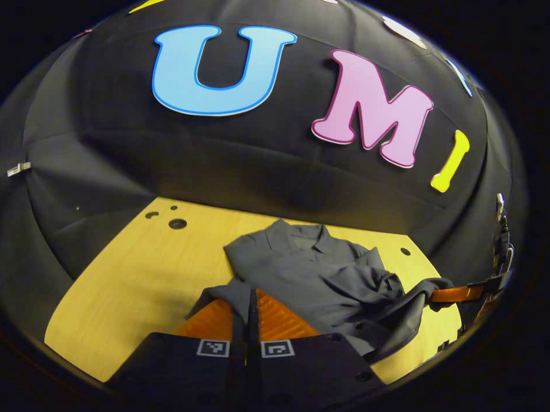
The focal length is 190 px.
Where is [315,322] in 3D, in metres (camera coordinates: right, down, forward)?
(0.079, 0.225, 0.256)

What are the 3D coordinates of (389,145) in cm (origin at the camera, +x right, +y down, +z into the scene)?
(33.5, -19.5, 43.5)

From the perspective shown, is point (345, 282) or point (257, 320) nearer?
point (257, 320)

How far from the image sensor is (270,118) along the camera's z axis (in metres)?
0.387

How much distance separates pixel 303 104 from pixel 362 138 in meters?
0.186

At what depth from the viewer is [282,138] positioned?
421 mm

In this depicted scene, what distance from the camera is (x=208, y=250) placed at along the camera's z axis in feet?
1.338

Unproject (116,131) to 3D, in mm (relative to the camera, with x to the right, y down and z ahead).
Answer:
(-425, -245, 331)

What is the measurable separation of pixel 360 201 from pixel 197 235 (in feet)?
1.675

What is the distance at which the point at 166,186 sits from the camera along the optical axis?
501 millimetres

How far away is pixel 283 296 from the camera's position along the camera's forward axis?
1.004ft

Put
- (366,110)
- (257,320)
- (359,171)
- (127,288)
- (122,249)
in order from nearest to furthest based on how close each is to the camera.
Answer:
1. (257,320)
2. (127,288)
3. (122,249)
4. (366,110)
5. (359,171)

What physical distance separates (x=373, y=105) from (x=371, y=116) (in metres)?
0.039

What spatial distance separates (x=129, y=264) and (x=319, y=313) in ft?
1.330

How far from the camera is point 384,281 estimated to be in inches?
14.42

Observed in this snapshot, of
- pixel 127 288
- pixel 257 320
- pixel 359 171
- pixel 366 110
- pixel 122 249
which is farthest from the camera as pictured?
pixel 359 171

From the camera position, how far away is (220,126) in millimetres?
384

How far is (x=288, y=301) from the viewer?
297 mm

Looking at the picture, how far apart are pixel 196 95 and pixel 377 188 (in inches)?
22.99

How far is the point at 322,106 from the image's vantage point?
1.236ft

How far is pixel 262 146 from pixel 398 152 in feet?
1.329

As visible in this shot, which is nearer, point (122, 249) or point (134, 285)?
point (134, 285)
